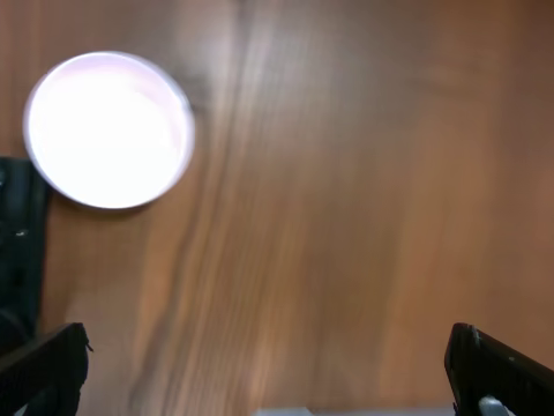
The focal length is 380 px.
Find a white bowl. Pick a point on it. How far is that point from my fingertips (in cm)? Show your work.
Where the fingertips would meet: pixel (266, 341), depth ≈ 9.5 cm
White bowl: pixel (109, 123), depth ≈ 33.3 cm
Forward = object depth - fingertip depth = 33.3 - 9.5 = 23.8 cm
Right of the fingertips ≈ -14.3 cm
Down from the fingertips ≈ -11.0 cm
Straight-line distance = √(forward² + right² + down²) = √(23.8² + (-14.3)² + (-11.0)²) = 29.9 cm
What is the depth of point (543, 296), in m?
0.49
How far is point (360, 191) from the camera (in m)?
0.41
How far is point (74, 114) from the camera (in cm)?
31.6
